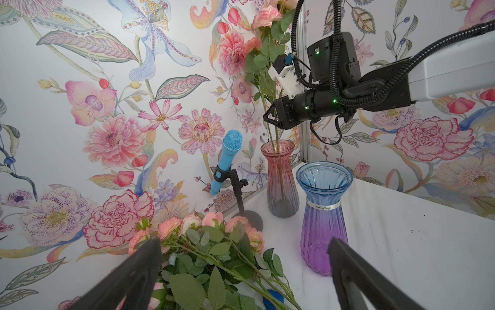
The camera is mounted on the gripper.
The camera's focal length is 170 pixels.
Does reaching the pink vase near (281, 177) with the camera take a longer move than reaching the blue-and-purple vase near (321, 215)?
yes
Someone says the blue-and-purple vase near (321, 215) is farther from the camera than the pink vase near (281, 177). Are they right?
no
